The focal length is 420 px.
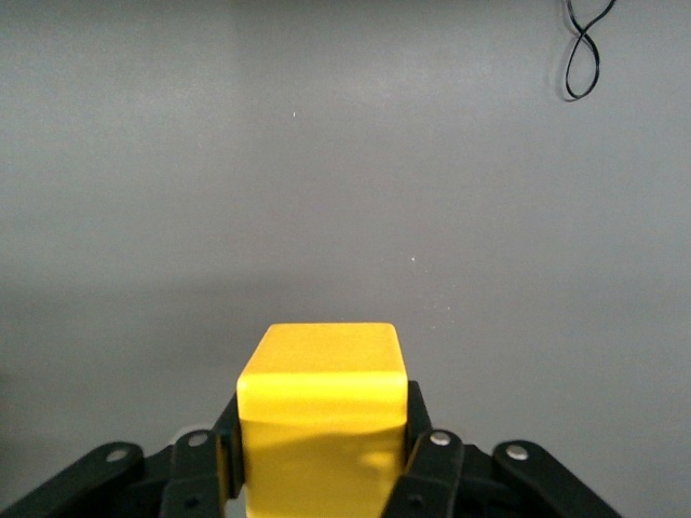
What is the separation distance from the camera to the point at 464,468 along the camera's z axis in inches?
4.14

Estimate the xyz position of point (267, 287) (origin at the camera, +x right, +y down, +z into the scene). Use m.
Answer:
(-0.109, 0.036, 0.560)

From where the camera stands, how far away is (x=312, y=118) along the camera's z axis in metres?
0.51

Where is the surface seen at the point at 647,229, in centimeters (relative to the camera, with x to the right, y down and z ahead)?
(39.6, -4.2, 54.9)

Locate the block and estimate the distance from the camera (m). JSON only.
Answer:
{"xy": [321, 378], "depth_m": 0.116}

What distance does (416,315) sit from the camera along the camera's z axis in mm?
574

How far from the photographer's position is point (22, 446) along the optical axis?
2.018ft

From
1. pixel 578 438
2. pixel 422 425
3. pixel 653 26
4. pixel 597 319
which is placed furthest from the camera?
pixel 578 438

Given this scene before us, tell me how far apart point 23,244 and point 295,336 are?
1.848 ft

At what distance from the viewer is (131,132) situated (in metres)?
0.51

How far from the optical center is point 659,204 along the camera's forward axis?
0.54m

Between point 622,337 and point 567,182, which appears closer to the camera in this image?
point 567,182

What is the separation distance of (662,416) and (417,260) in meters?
0.45

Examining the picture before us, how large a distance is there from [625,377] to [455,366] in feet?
0.83

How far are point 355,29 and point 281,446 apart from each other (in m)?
0.49

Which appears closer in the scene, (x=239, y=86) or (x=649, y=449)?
(x=239, y=86)

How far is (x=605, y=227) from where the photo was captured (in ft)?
1.80

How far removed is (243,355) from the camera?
1.917 feet
